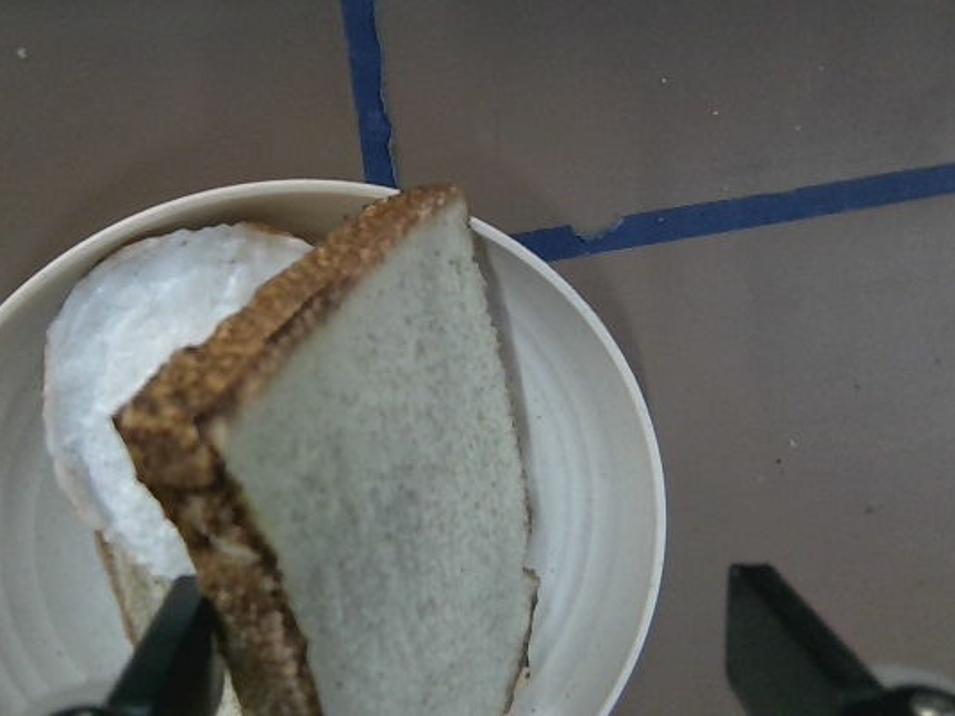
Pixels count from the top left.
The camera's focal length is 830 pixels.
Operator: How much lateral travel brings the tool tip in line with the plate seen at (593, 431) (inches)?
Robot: Just about 1.6in to the right.
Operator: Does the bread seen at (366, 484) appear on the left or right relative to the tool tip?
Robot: Left, I think.
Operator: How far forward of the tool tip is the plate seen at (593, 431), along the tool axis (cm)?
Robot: 7.8cm more.
